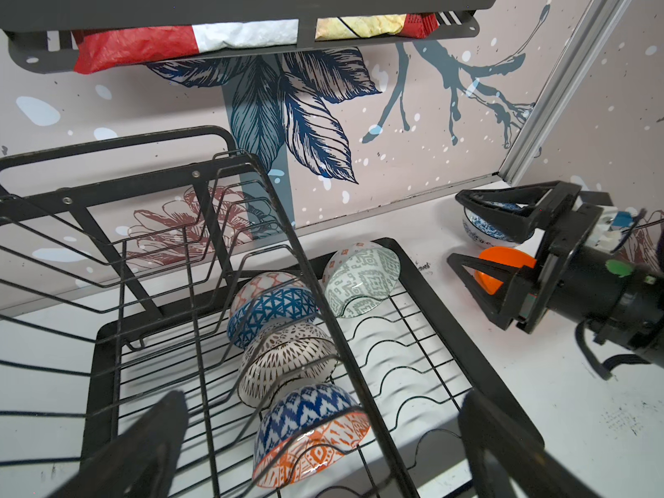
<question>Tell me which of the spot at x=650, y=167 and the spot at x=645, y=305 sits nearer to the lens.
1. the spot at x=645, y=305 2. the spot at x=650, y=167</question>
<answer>1</answer>
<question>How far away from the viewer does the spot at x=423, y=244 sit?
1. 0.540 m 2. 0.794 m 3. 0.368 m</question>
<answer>1</answer>
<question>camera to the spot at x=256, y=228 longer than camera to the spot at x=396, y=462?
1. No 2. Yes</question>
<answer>2</answer>
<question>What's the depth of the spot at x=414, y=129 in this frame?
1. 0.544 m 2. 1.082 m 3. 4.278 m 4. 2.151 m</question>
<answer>1</answer>
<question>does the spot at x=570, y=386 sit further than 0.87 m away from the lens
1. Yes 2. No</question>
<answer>2</answer>
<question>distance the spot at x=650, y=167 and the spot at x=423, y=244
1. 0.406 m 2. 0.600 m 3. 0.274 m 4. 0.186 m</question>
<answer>1</answer>
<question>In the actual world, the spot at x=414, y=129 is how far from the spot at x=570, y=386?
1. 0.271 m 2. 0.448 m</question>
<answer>2</answer>
